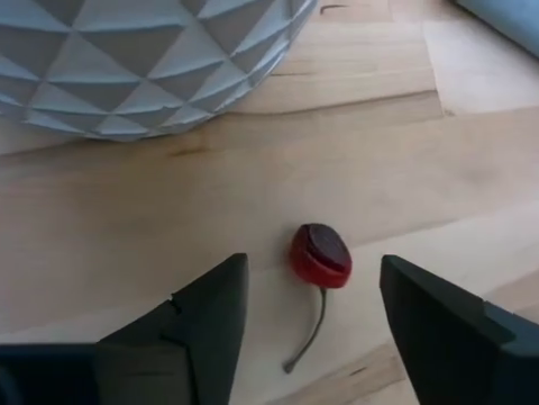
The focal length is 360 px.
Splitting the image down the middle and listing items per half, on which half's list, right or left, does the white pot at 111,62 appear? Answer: left
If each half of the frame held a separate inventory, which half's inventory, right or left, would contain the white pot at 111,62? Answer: left
